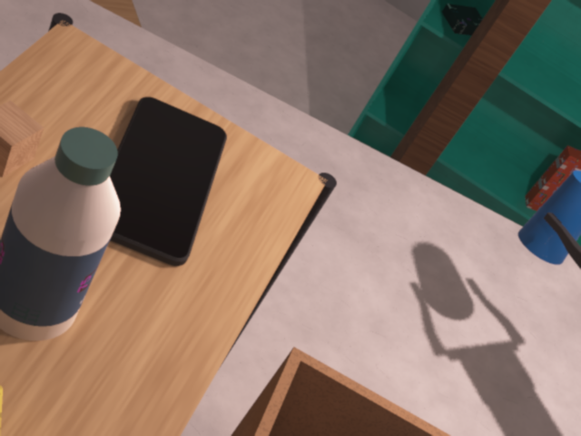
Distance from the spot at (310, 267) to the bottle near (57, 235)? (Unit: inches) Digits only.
31.9
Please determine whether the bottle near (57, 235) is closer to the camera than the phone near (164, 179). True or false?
True.
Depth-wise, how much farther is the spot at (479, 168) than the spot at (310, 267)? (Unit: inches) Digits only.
41.6
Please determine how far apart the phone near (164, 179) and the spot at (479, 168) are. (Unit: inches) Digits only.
69.0
